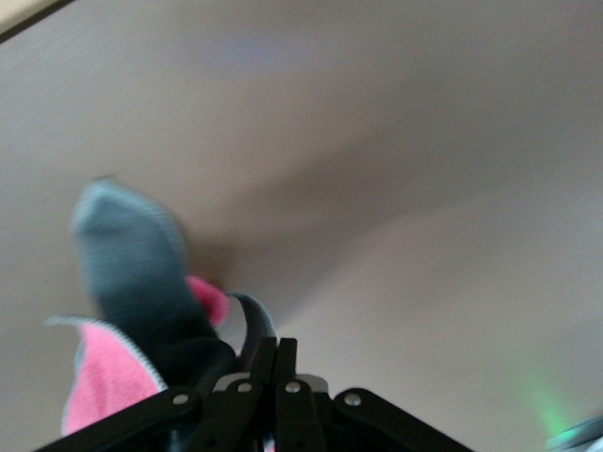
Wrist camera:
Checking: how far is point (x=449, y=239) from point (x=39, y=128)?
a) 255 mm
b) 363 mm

a

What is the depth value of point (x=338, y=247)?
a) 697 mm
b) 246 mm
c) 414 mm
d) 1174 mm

b

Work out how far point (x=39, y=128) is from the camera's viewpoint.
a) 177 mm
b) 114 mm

a

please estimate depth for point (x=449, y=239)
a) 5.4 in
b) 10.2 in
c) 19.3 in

b

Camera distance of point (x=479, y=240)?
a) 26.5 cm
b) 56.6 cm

a

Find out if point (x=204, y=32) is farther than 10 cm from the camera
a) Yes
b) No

a

